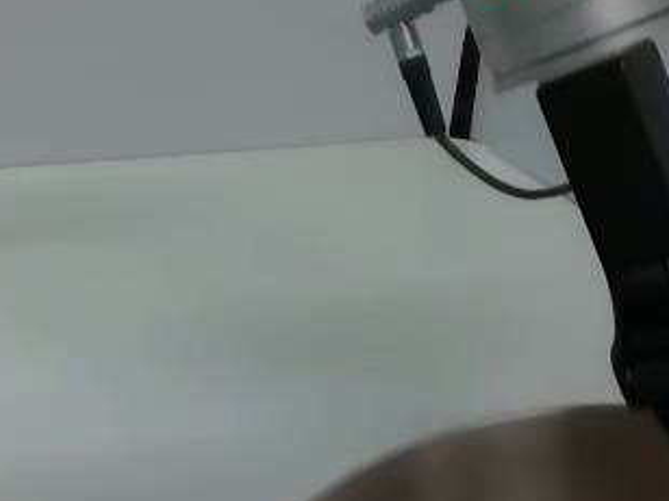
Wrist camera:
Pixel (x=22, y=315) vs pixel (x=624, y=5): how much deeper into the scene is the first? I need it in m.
about 0.322 m
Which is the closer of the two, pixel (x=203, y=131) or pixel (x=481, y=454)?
pixel (x=481, y=454)
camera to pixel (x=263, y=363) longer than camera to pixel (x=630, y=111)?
yep
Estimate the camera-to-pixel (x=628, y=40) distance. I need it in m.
about 0.350 m
